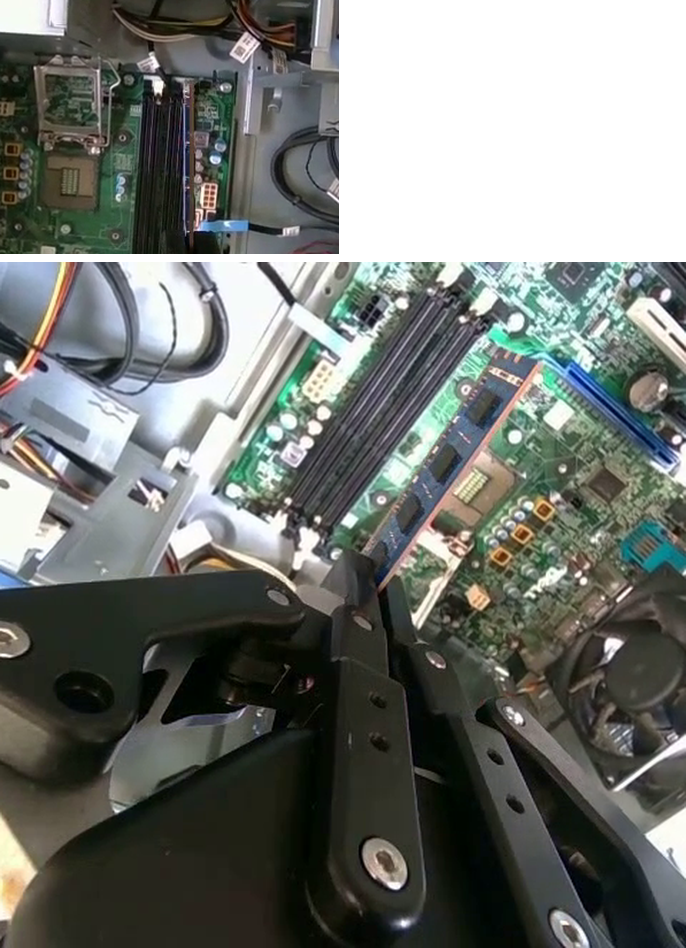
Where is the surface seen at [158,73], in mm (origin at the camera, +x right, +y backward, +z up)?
(-8, -331, 40)

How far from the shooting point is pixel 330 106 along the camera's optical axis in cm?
29.3

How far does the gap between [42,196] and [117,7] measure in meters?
0.151

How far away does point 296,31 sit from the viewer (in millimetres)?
309

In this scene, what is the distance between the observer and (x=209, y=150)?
33.8 centimetres

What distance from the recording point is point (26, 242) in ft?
1.141

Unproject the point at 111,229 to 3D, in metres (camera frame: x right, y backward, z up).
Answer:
(-0.044, -0.346, -0.077)

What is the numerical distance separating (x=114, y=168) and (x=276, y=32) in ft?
0.499

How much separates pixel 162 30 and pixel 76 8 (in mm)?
132

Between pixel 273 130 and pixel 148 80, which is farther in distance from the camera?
pixel 273 130

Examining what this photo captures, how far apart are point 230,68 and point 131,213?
0.433ft

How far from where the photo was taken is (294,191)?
35.3cm

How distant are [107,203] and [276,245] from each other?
5.28 inches

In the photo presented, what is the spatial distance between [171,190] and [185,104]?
0.208 feet

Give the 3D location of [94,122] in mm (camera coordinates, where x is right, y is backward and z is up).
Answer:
(-56, -336, 4)

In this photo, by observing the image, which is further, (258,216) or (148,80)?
(258,216)

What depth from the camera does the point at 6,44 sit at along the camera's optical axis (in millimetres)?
280

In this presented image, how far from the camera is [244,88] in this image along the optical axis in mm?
342

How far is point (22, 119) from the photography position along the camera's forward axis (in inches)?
13.34

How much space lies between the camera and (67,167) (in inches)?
13.38
